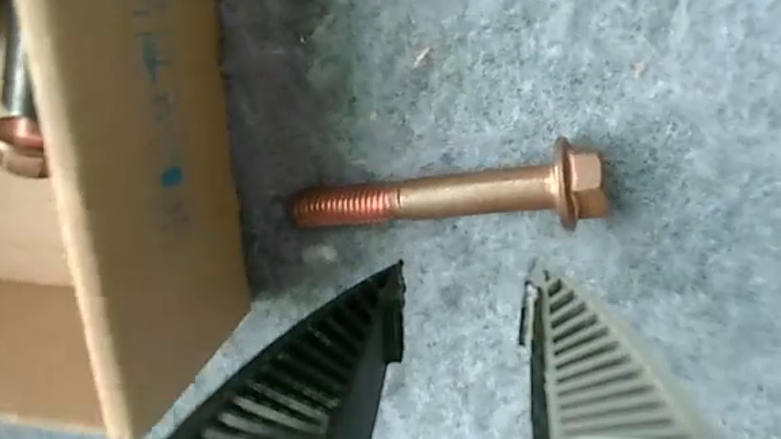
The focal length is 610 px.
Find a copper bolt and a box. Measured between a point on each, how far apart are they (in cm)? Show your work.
Copper bolt: pixel (448, 193), depth ≈ 14.0 cm
Box: pixel (129, 134), depth ≈ 11.1 cm
Offset across the image ≈ 5.9 cm
Depth offset = 14.0 − 11.1 = 2.9 cm
Total distance = √(offset across the image² + depth offset²) = √(5.9² + 2.9²) = 6.6 cm
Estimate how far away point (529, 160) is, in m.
0.14
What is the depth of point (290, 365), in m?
0.10
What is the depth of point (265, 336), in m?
0.17
